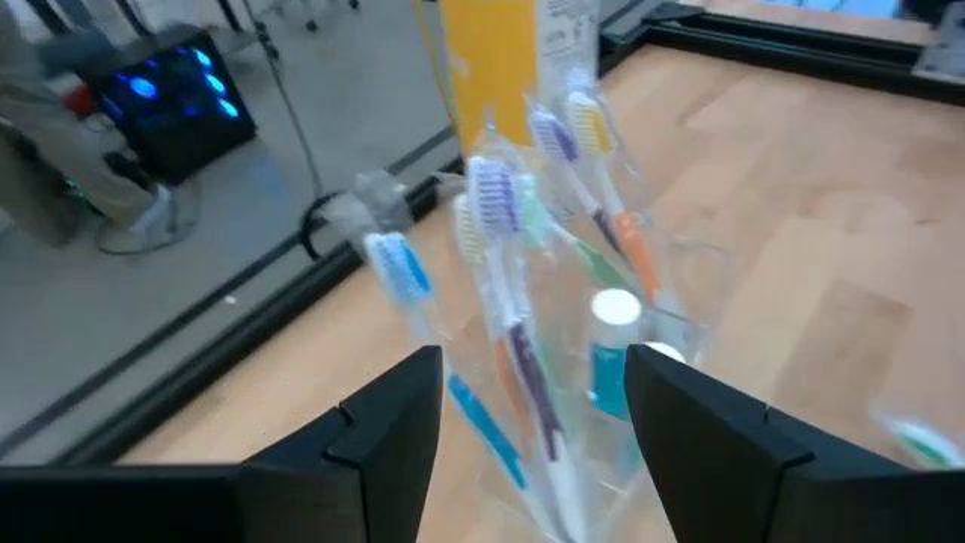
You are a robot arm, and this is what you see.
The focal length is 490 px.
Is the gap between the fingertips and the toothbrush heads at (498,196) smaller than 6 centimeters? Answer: no
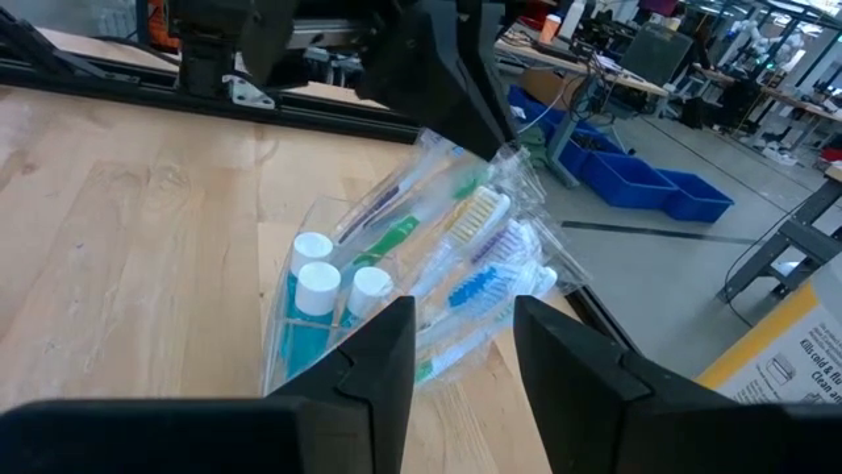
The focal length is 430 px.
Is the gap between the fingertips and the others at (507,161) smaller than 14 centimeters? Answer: yes
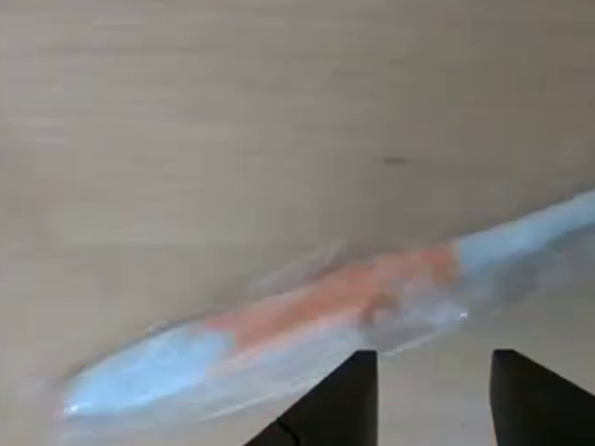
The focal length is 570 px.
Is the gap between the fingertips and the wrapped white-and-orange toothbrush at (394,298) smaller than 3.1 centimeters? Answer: yes
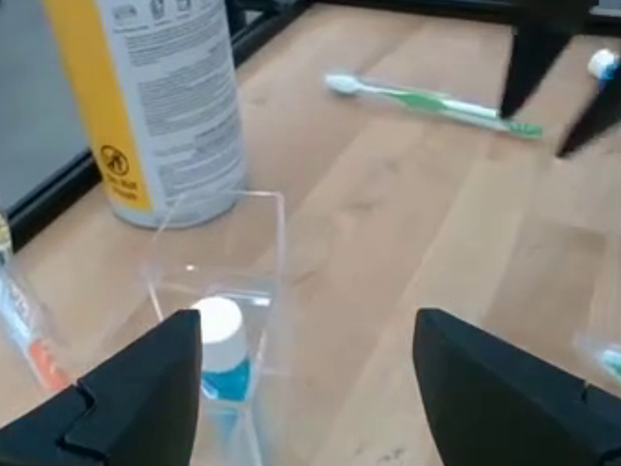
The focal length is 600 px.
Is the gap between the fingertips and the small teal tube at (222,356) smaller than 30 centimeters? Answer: yes
